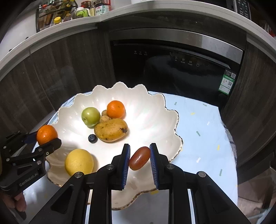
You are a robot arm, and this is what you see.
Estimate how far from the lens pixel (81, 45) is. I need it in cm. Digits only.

37

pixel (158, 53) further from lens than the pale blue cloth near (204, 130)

yes

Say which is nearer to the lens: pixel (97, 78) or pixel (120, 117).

pixel (120, 117)

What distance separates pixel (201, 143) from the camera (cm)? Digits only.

21

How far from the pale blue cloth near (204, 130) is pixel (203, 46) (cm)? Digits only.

26

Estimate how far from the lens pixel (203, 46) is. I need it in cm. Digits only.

23

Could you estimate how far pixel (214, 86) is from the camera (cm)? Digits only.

30

